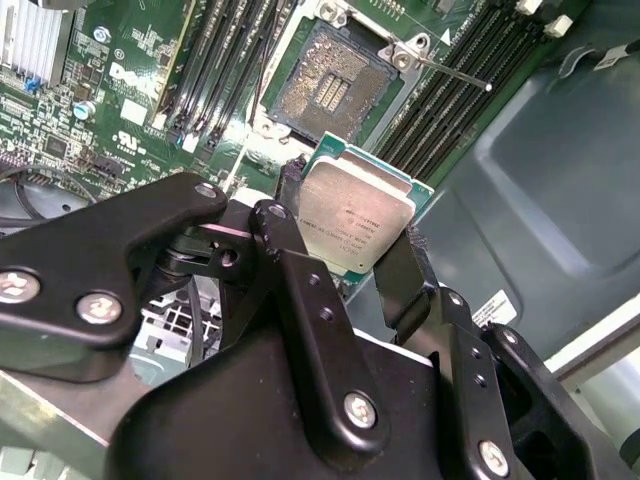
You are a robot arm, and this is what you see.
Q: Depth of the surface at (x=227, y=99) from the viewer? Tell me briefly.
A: Roughly 22.5 centimetres from the viewpoint.
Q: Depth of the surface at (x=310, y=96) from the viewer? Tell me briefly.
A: Roughly 22.3 centimetres from the viewpoint.
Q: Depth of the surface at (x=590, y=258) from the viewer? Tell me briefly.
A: Roughly 14.5 centimetres from the viewpoint.
